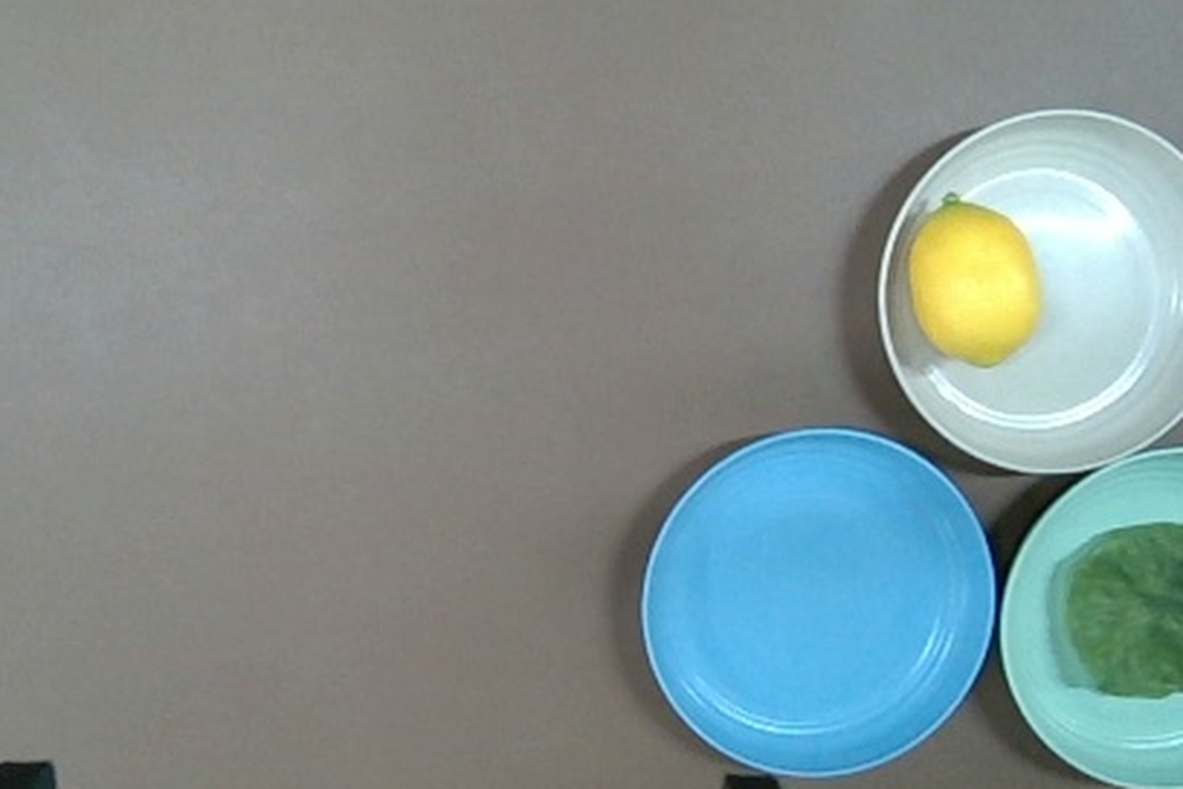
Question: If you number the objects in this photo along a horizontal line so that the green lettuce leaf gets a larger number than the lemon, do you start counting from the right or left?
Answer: Left.

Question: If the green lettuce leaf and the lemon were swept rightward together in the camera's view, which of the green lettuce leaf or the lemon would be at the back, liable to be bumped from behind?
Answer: The lemon.

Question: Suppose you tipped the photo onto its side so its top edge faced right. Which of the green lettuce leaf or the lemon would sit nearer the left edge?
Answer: The green lettuce leaf.

